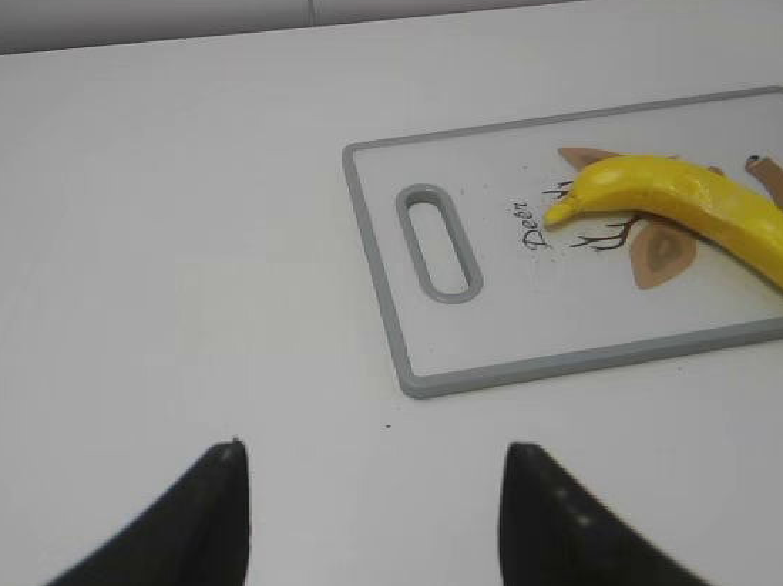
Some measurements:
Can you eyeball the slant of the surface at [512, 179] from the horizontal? 1°
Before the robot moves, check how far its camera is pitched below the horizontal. 50°
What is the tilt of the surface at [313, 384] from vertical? 90°
